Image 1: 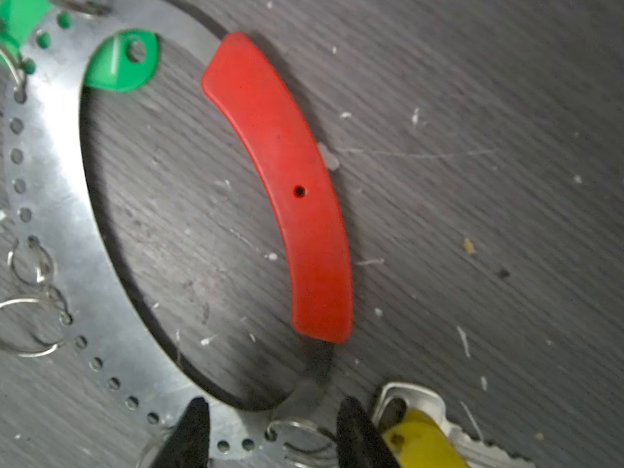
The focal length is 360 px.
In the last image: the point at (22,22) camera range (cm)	9
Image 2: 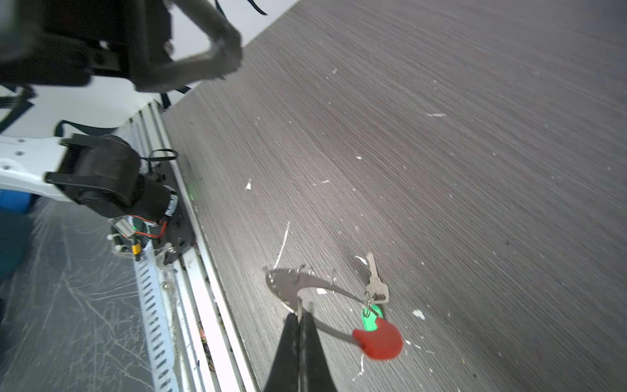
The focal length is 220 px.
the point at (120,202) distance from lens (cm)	29
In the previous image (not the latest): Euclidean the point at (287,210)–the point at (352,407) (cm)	5
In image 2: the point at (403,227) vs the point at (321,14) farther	point at (321,14)
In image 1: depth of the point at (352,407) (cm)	9
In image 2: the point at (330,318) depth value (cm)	25
